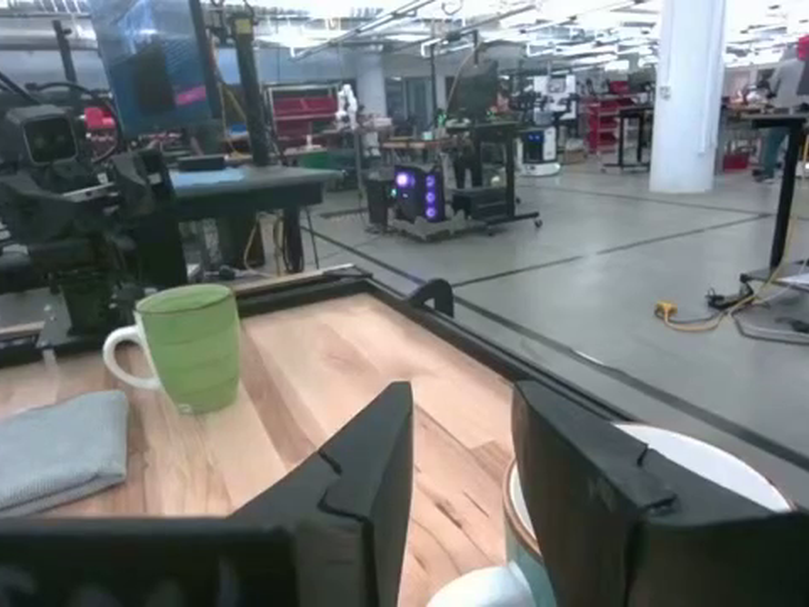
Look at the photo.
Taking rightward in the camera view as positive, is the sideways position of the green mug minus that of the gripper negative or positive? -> Negative
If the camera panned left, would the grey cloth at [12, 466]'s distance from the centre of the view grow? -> No
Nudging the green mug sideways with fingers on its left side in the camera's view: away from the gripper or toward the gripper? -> Toward the gripper
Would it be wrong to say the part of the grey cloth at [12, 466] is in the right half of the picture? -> Yes
